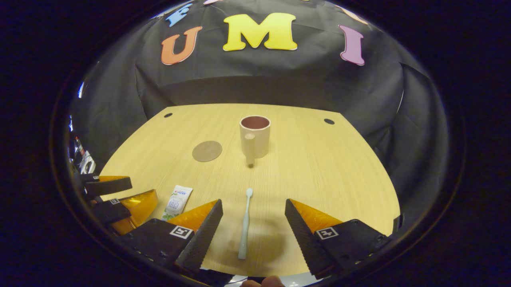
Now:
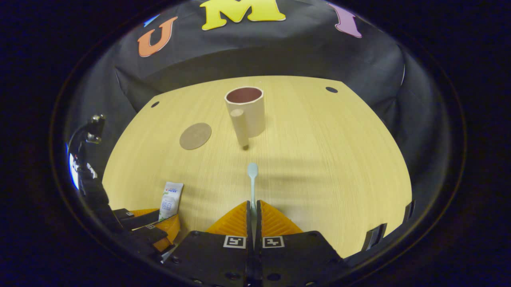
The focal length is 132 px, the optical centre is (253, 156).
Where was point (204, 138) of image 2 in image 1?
[215, 154]
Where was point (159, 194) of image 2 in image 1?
[168, 194]
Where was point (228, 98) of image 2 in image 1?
[242, 123]
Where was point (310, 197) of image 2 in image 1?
hidden
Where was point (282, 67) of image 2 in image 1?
[288, 98]
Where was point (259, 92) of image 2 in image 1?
[267, 121]
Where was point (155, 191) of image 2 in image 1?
[163, 191]
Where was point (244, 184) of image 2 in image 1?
[246, 197]
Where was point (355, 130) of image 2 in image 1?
[345, 158]
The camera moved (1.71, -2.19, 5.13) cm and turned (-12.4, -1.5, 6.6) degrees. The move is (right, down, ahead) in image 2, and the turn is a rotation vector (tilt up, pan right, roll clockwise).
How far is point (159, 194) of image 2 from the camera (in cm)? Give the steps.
In image 1: (168, 194)
Lens distortion: too large to triangulate
Estimated depth ~ 22.3 cm
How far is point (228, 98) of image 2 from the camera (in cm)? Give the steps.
In image 1: (242, 123)
Lens distortion: too large to triangulate
Estimated depth ~ 24.1 cm
